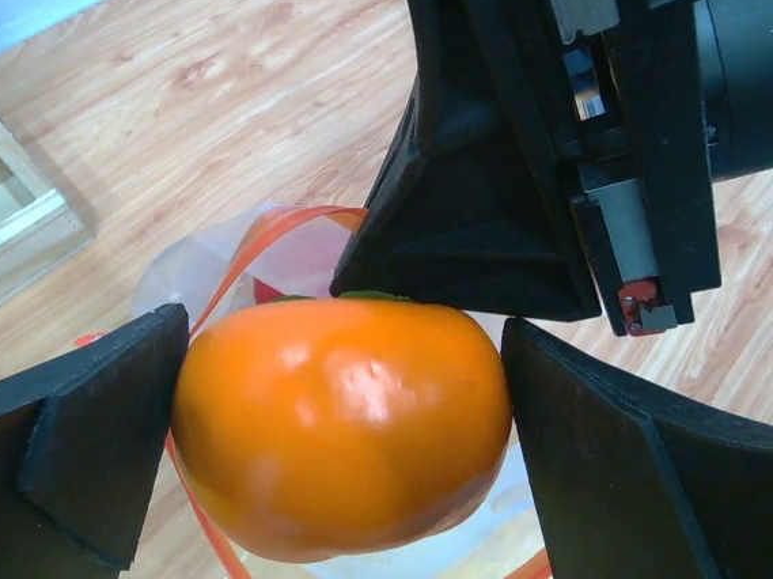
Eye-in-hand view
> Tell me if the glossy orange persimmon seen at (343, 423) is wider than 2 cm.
yes
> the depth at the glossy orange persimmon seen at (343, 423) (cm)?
10 cm
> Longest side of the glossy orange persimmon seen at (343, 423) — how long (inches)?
3 in
